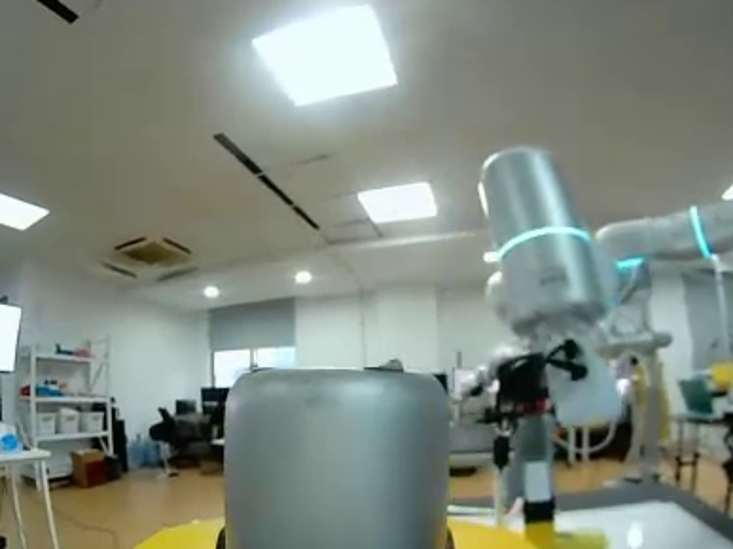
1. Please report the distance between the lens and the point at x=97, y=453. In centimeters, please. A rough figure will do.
Estimated at 332 cm.
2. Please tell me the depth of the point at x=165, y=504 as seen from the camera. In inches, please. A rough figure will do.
Somewhere near 110 in.
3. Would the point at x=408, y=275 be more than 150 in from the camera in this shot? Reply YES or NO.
YES
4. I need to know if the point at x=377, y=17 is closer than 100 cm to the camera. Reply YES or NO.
NO
